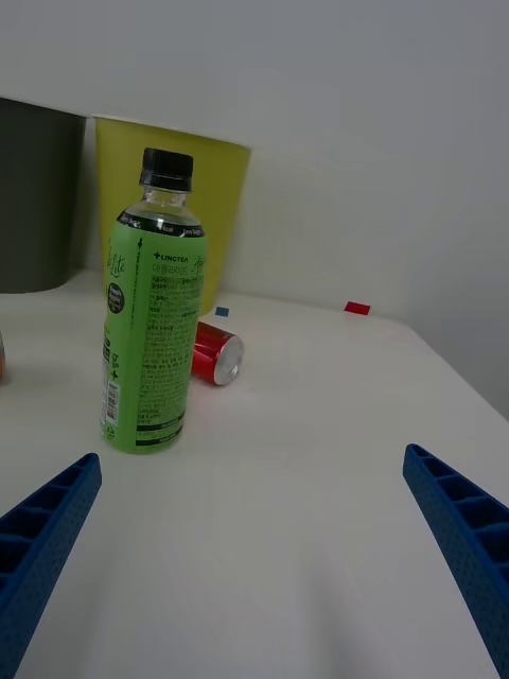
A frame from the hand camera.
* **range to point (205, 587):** 9 inches.
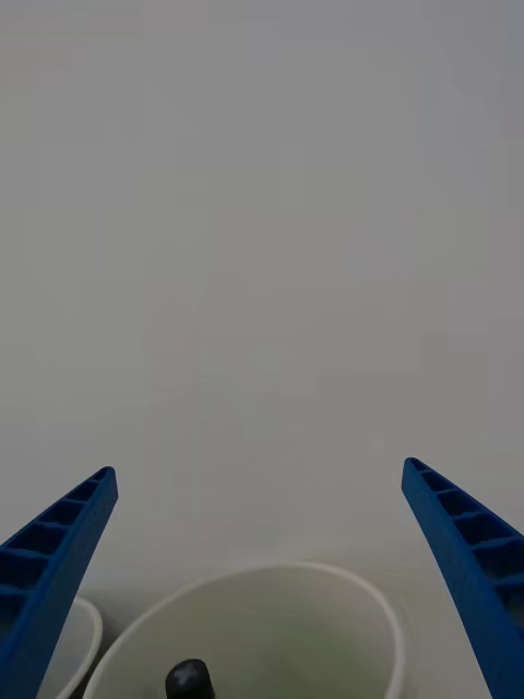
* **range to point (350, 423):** 14 inches.
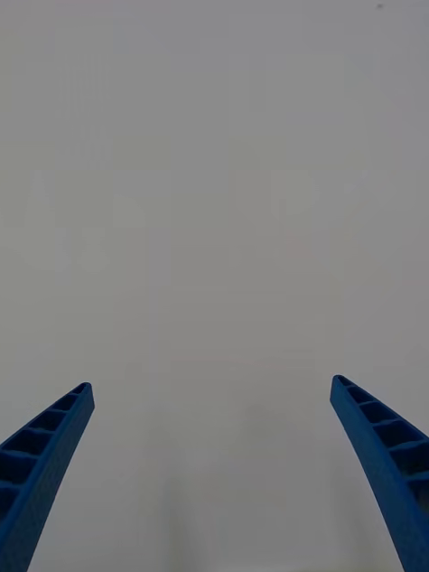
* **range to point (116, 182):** 10 inches.
